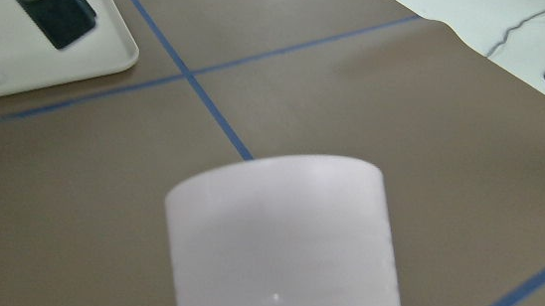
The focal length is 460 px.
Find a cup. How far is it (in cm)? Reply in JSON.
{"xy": [282, 253], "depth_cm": 11.8}
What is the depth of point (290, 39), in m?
0.660
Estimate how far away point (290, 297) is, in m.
0.116
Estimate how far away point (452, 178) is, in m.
0.473
